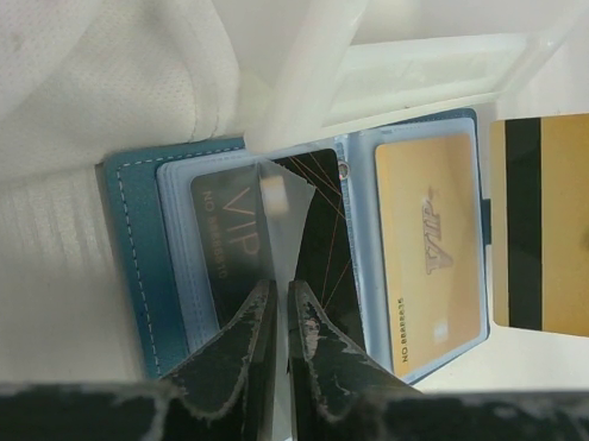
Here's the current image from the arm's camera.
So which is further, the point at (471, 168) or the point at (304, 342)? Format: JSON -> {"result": "point at (471, 168)"}
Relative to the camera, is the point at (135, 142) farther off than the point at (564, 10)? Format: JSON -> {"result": false}
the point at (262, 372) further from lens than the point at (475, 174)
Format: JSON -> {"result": false}
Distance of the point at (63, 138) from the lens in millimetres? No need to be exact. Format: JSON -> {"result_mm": 119}
